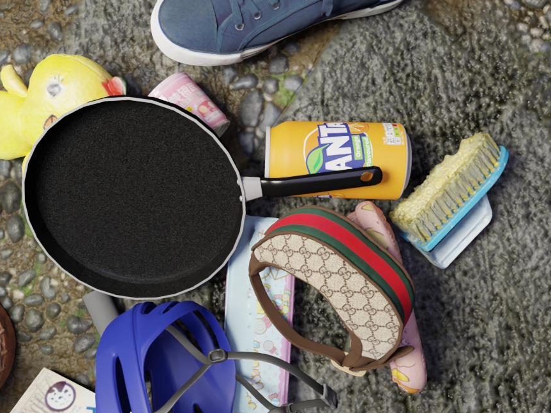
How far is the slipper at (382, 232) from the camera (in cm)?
59.8
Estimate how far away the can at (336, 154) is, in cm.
60.9
